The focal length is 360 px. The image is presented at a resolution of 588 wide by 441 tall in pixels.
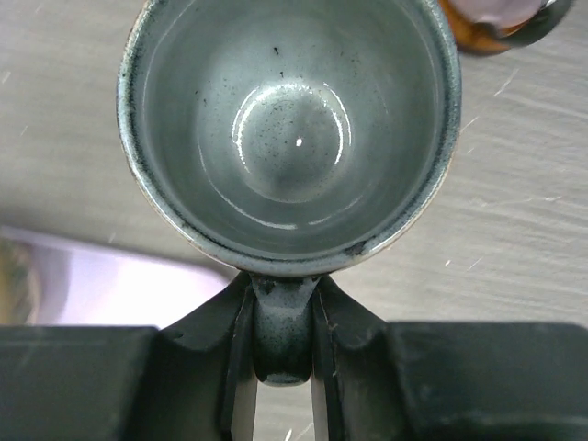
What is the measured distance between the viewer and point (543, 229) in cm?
28.2

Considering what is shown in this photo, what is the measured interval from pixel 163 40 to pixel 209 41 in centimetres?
1.5

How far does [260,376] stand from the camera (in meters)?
0.108

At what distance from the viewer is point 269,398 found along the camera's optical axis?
0.254 meters

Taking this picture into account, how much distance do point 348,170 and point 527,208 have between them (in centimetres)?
23.0

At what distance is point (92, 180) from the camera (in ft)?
0.776

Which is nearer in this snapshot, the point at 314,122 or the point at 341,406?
the point at 341,406

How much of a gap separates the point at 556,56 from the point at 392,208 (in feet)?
0.953

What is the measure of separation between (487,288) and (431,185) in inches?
9.00

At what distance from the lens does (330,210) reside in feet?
0.389

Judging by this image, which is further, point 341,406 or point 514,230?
point 514,230

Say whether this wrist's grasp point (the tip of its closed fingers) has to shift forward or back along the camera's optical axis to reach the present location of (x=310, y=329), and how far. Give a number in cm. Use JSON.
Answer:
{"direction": "back", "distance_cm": 4.4}

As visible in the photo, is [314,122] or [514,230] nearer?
[314,122]

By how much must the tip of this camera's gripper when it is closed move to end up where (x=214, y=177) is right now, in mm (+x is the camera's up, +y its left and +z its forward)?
(33, 22, -32)

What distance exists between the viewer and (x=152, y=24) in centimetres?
9.1

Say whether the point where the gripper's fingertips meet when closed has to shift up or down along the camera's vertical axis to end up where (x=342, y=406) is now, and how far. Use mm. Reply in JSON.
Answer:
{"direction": "down", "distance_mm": 17}

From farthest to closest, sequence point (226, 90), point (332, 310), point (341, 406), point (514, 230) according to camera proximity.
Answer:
point (514, 230) → point (226, 90) → point (332, 310) → point (341, 406)

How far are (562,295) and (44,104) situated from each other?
405 millimetres

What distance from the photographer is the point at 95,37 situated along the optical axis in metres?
0.236

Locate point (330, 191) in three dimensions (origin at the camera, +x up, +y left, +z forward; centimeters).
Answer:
(1.1, -1.4, 12.3)

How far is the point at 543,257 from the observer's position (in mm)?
283

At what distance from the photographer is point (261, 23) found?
10.8 cm

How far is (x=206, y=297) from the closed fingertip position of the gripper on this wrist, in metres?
0.115

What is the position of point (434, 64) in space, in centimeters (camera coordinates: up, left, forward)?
(4.1, -3.8, 9.3)

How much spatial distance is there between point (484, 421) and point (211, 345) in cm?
4.4

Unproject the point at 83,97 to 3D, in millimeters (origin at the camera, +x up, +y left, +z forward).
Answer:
(83, 136, 235)

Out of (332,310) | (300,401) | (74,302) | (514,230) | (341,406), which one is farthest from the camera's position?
(514,230)
